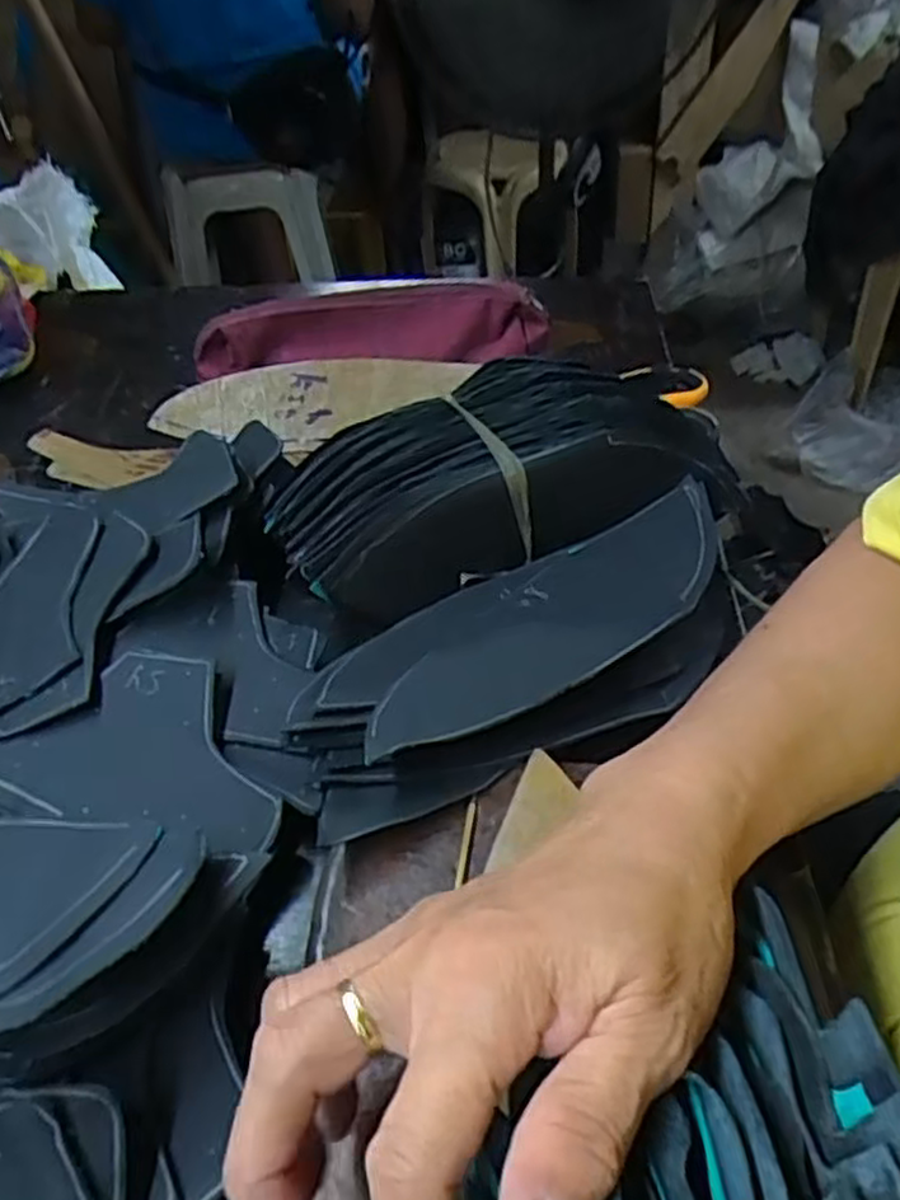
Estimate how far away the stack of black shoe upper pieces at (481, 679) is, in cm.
39.2
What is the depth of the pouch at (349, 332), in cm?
57.6
